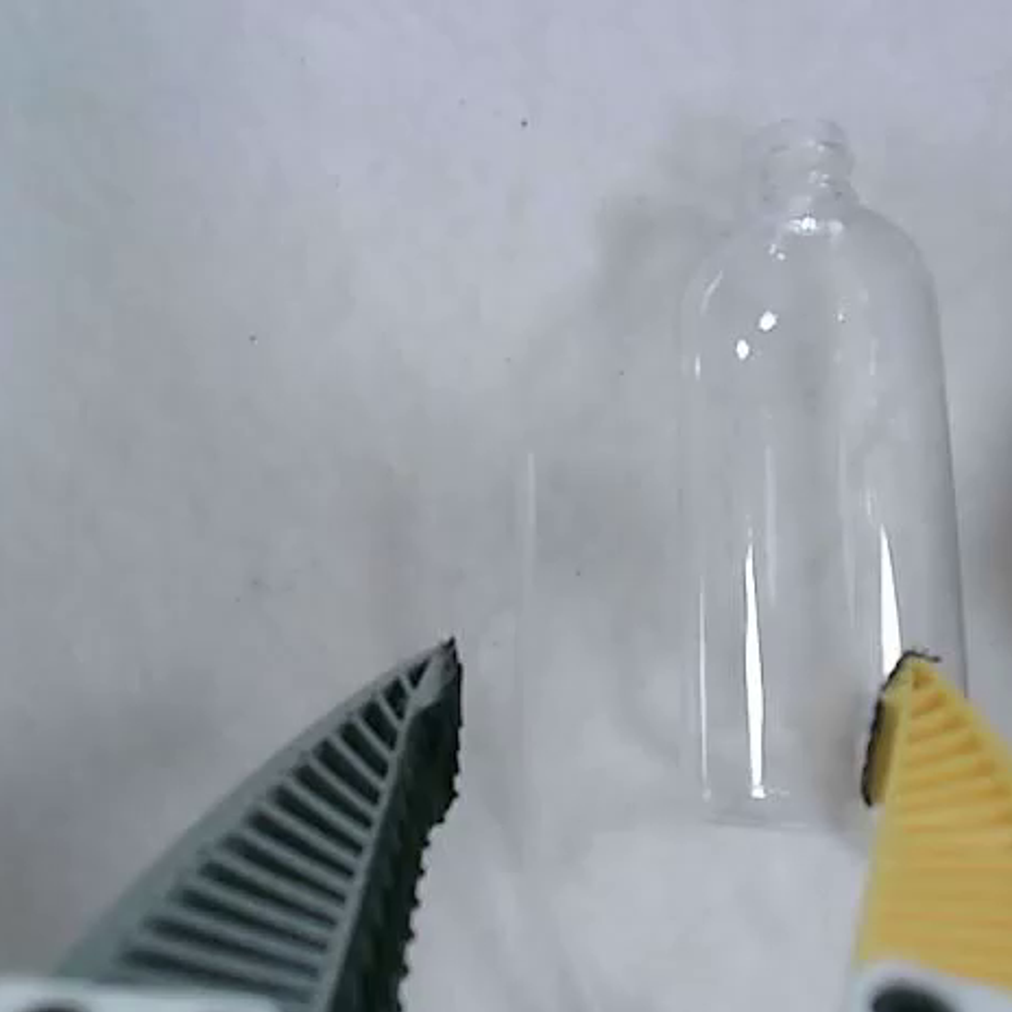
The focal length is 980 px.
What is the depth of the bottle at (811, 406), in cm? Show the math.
True size ~ 13.0 cm
Endpoints: (798, 122), (831, 821)
Size in the image = sqrt((831 - 798)**2 + (821 - 122)**2) = 700 px
Distance = focal length * true size / size in the image = 980 * 13.0 / 700 = 18.2 cm
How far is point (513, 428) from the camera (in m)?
0.18
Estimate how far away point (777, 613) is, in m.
0.17
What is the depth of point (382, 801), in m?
0.10
